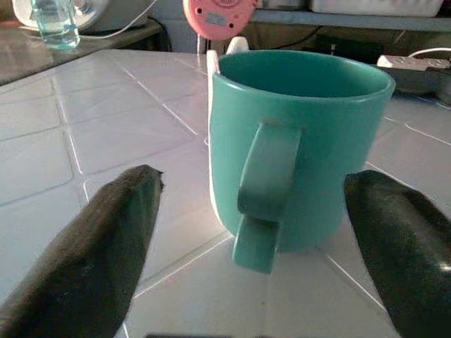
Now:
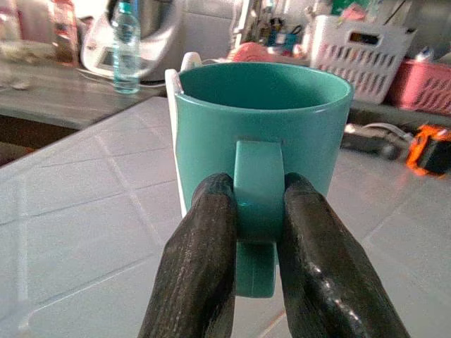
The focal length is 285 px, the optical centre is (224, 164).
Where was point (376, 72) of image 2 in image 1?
out of view
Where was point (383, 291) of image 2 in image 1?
on the gripper
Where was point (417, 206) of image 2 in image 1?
out of view
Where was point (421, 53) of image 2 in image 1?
out of view
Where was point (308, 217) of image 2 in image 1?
on the gripper
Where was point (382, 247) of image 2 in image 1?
out of view
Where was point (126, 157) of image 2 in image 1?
out of view
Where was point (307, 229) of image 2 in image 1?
on the gripper
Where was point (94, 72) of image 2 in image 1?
[30, 28]
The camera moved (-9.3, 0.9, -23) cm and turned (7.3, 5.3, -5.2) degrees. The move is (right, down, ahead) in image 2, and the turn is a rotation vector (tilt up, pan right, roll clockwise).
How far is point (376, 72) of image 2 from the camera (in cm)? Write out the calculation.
In image 1: out of view, so can't triangulate
Depth by eye ≈ 75.0 cm
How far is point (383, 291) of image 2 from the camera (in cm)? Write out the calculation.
In image 1: it moves with the camera, so can't triangulate
Depth by eye ≈ 5.8 cm
